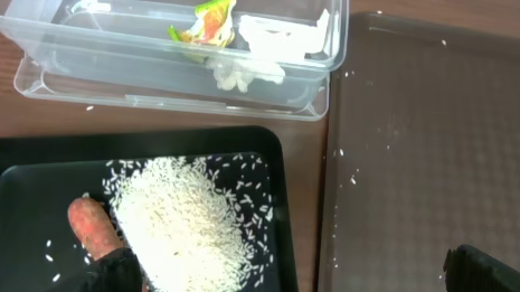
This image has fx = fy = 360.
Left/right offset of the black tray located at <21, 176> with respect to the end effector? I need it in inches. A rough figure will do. 10 inches left
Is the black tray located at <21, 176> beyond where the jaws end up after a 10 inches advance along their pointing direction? no
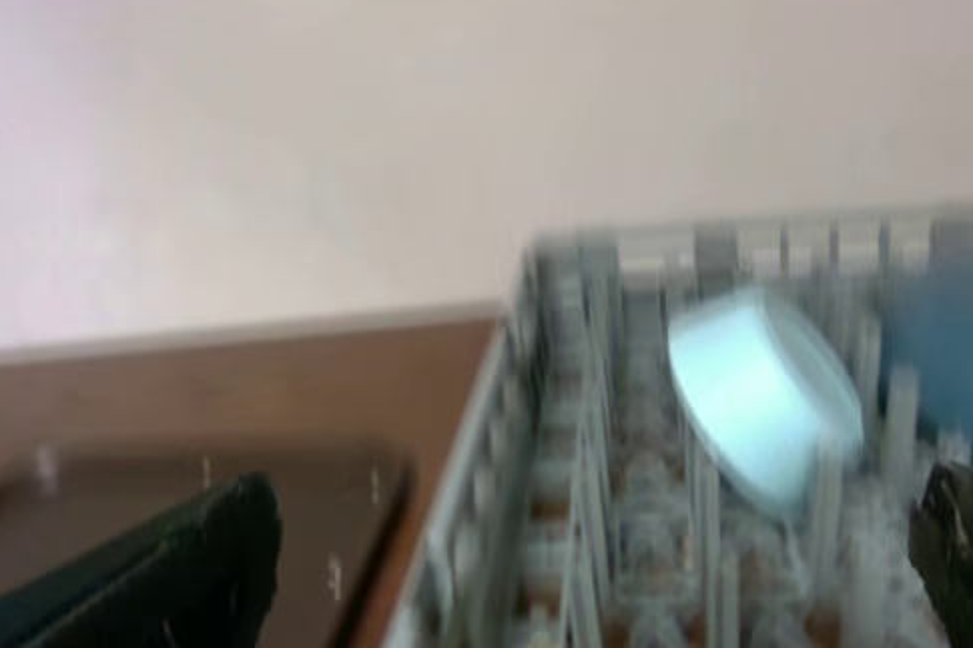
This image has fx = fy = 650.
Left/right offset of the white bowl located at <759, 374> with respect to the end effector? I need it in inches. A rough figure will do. 3 inches right
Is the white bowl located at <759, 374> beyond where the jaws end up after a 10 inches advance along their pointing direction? no
